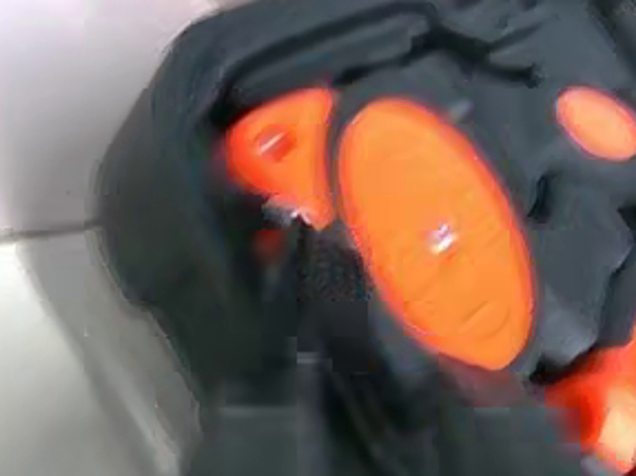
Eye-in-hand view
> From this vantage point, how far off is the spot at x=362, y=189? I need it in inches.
approx. 5.2in
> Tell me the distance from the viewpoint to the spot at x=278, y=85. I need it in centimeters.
approx. 14.7cm
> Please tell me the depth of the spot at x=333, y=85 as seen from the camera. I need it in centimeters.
approx. 16.1cm
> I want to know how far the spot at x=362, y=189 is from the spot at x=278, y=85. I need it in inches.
approx. 1.0in
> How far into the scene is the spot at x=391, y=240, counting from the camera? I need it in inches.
approx. 5.1in
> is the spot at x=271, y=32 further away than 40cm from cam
no
